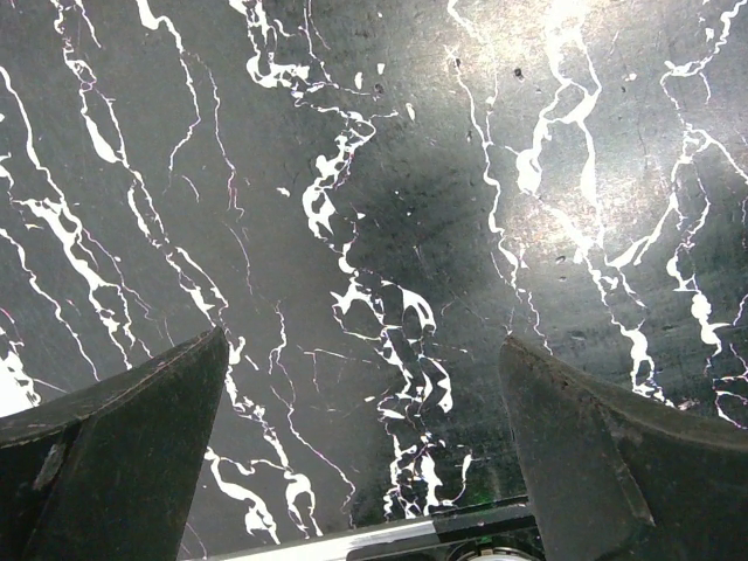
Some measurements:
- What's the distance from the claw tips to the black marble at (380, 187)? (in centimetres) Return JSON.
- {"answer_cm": 11}
